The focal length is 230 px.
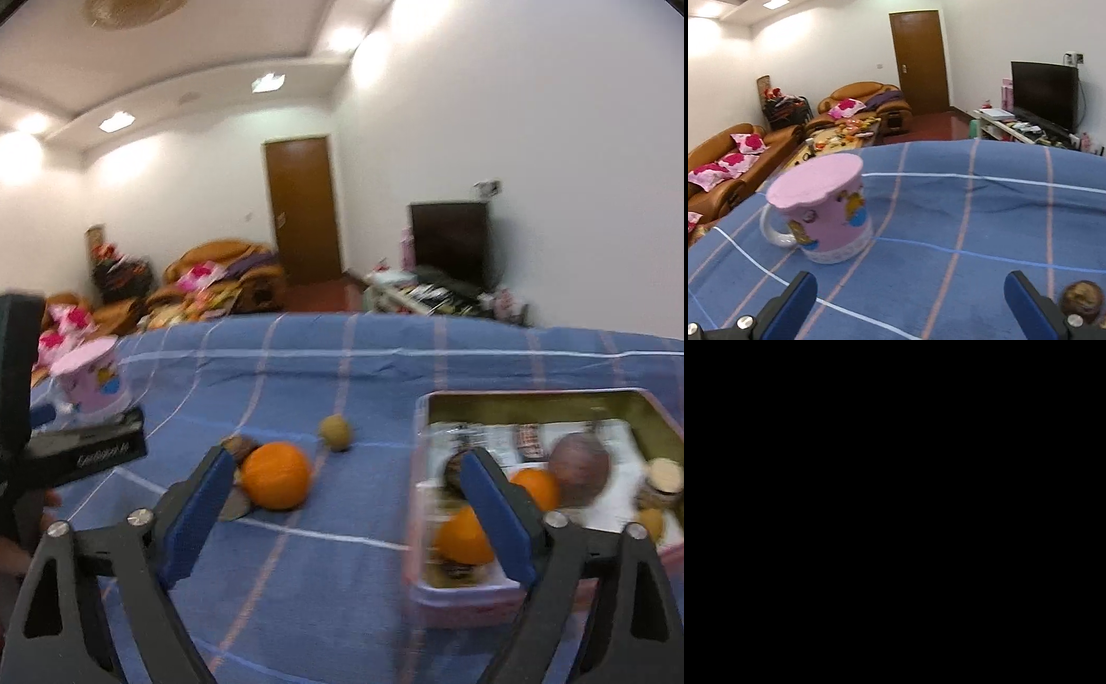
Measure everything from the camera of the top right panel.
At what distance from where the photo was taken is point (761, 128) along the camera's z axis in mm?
3236

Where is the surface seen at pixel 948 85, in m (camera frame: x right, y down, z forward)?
(0.951, -1.646, 4.102)

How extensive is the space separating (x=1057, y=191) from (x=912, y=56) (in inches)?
165.57

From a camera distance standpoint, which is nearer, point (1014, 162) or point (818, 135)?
point (1014, 162)

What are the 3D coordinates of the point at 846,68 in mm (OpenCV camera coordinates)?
(-921, -1864, 3789)

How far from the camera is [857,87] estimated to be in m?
3.646

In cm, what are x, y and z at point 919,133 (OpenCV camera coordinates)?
(32.4, -54.0, 326.7)

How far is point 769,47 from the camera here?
3413 millimetres

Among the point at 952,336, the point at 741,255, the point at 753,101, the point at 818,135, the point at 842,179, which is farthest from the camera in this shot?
the point at 753,101

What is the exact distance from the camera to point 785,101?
11.264 ft

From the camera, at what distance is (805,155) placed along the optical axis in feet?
5.509

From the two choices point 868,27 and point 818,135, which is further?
point 868,27

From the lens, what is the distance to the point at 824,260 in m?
0.203

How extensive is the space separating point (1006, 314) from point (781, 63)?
4696 mm

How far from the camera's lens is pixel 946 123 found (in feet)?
11.758

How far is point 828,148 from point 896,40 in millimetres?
3020

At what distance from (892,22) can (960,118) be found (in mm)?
2205

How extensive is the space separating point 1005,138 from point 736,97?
399.9cm

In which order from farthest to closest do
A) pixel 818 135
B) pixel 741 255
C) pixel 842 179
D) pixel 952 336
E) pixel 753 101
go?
pixel 753 101
pixel 818 135
pixel 741 255
pixel 842 179
pixel 952 336

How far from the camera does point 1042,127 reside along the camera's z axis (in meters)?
1.394

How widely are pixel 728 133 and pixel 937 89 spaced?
11.742 ft

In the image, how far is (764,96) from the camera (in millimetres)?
3513

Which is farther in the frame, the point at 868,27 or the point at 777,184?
the point at 868,27
